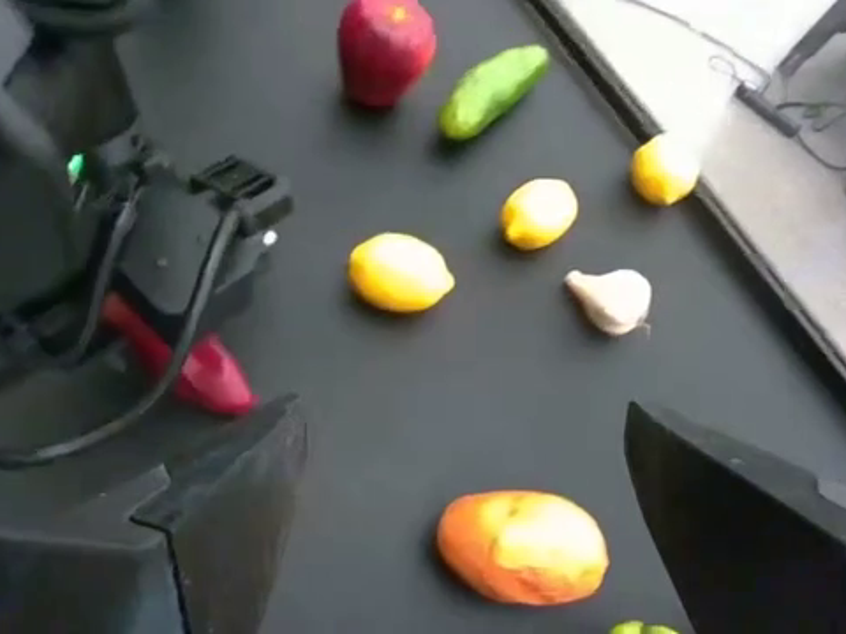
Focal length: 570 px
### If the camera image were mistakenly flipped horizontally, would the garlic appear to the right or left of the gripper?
left

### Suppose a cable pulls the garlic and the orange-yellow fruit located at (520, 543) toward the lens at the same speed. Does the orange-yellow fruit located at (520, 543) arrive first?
yes

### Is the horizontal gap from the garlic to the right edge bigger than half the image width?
no

